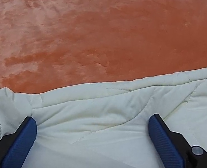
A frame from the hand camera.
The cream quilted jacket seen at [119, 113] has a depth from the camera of 117 mm.
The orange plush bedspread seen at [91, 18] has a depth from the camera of 214 mm.
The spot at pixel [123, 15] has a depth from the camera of 223 mm.
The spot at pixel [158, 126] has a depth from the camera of 98 mm.
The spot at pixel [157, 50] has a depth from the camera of 175 mm.
